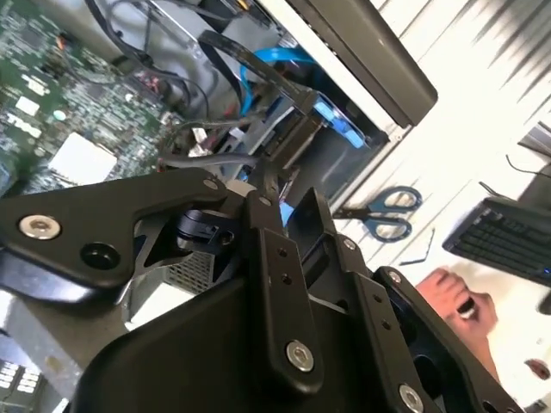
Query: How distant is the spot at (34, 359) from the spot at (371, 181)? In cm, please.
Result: 42.5
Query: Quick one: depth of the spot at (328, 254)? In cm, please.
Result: 12.2
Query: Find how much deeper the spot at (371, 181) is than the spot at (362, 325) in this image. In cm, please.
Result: 36.3
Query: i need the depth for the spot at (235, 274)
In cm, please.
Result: 9.8
